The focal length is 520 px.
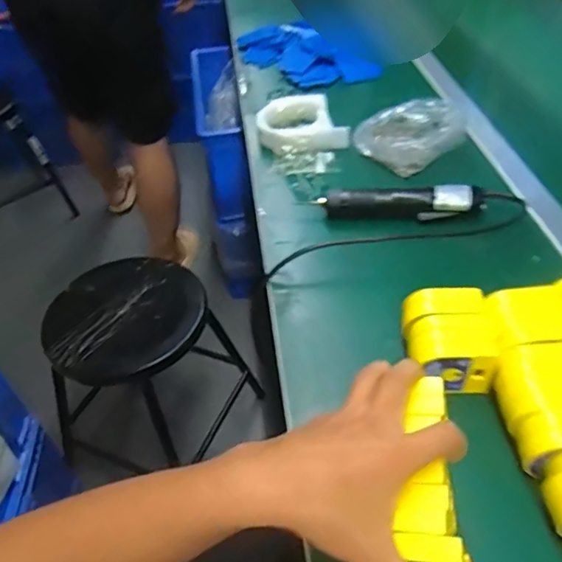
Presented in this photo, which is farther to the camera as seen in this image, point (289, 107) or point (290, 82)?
point (290, 82)

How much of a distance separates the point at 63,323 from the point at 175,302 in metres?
0.21

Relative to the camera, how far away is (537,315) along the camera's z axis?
48.2 centimetres

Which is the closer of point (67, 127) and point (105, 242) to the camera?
point (105, 242)

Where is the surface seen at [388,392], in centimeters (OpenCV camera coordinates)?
(7.8, 8.1, 37.8)

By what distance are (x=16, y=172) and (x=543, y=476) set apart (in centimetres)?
183.5

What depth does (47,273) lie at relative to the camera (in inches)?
55.64

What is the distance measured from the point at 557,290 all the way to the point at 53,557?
1.556 ft

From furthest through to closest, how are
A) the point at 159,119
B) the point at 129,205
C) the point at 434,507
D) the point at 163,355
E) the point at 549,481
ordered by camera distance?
the point at 159,119 → the point at 129,205 → the point at 163,355 → the point at 549,481 → the point at 434,507

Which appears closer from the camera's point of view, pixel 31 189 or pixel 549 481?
pixel 549 481

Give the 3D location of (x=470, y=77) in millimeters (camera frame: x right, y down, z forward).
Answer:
(579, -622, 1588)

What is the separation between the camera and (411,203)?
652 mm

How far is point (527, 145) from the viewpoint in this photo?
1651 mm

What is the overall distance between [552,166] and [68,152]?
1650mm

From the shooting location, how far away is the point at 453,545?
1.066 ft

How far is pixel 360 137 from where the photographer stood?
2.611ft

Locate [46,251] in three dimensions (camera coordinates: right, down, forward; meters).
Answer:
(-0.819, -0.102, 1.813)

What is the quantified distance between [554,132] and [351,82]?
3.154 ft

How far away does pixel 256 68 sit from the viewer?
3.375 ft

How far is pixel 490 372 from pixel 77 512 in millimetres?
351

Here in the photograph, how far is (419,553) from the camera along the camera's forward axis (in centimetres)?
32.8

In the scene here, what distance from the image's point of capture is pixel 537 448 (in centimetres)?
40.9

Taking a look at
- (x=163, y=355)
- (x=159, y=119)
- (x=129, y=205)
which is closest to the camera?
(x=163, y=355)
